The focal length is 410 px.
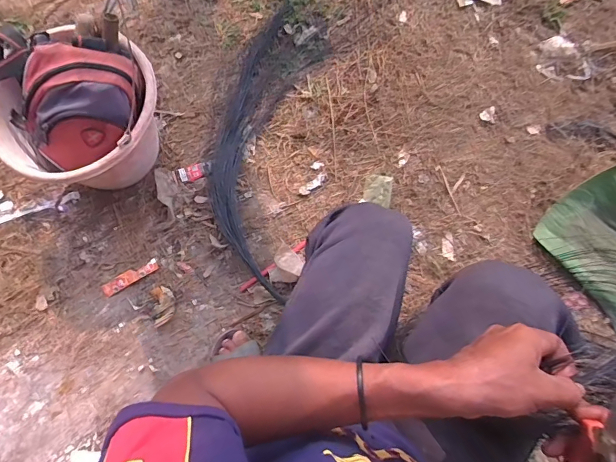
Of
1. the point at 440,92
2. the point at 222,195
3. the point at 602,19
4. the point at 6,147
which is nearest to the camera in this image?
the point at 6,147

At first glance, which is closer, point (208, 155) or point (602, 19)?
point (208, 155)

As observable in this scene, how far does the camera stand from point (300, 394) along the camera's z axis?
32.6 centimetres

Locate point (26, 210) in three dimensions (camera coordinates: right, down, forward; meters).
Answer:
(-0.577, -0.041, 0.807)

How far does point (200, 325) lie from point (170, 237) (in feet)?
0.612

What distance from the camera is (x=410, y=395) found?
0.318m

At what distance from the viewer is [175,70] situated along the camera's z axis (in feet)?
2.939

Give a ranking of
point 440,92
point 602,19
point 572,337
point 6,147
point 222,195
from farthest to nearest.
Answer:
point 602,19
point 440,92
point 222,195
point 6,147
point 572,337

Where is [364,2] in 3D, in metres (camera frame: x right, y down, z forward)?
(0.128, -0.527, 0.948)

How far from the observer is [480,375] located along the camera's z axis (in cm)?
31.7

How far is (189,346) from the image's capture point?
76.7 cm

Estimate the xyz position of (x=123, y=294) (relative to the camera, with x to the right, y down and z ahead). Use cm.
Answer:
(-36.3, 12.5, 78.3)

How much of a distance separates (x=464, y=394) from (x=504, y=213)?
2.071ft

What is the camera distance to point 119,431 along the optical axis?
26.4 centimetres

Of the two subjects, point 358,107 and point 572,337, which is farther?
point 358,107

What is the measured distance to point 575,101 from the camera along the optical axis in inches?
36.13

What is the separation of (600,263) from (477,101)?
40.7cm

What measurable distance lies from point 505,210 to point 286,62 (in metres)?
0.564

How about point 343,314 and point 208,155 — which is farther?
point 208,155

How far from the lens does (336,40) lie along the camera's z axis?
36.45 inches

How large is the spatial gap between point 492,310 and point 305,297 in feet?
0.751

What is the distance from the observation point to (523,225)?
2.782ft

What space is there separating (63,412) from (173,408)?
1.917 feet
